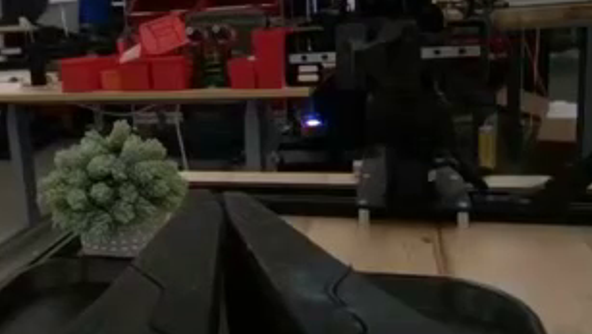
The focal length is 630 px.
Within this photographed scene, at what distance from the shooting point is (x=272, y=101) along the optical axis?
2.18 meters

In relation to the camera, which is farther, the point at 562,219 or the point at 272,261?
the point at 562,219

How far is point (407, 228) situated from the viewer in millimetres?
737

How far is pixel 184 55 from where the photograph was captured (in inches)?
87.85

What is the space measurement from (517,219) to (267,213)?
703mm

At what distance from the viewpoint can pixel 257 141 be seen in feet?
7.71

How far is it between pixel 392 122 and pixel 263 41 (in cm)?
147.3

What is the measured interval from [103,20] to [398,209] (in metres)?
3.02

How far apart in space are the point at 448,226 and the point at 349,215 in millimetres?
112

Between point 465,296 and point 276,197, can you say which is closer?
point 465,296

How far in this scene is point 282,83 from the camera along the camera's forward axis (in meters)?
2.18

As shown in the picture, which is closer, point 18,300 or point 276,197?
point 18,300

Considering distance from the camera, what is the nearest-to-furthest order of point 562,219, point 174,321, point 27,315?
point 174,321 < point 27,315 < point 562,219

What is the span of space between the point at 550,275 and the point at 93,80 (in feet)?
6.57

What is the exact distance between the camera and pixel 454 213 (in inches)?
29.84

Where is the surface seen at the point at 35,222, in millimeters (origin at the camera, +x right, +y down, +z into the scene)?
(-1302, 288, 2979)

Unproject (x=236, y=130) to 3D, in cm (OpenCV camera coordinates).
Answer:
(-26.3, -15.7, 267.0)

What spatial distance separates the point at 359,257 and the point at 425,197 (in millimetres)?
134

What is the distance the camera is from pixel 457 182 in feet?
2.52

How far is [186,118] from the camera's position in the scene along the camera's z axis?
2.70m

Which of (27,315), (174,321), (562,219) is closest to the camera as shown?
(174,321)

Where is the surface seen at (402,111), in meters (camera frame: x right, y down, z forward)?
(0.113, -0.064, 0.728)

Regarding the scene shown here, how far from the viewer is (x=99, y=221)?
61.1 centimetres
